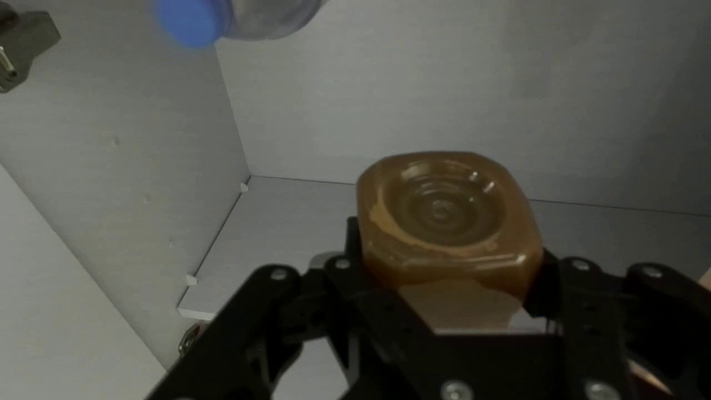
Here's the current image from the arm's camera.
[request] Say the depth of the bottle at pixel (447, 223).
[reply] 13.6 cm.
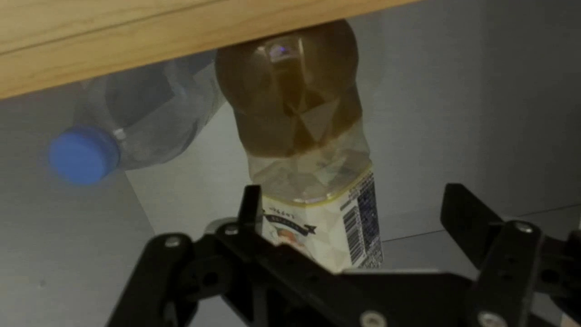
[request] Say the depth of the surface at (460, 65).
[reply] 41.5 cm.
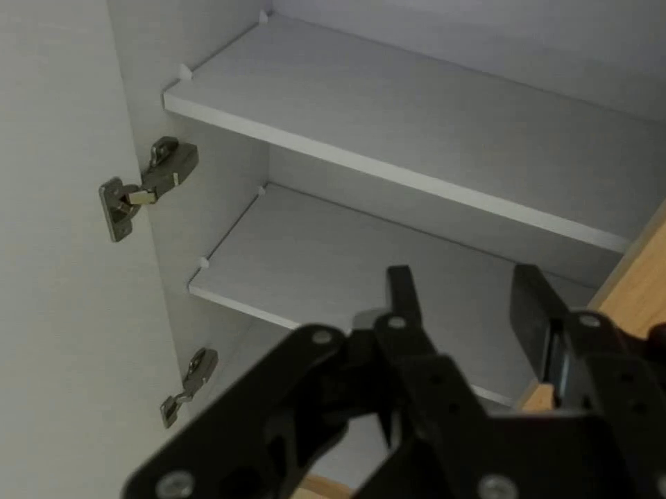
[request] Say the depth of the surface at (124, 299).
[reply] 51.3 cm.
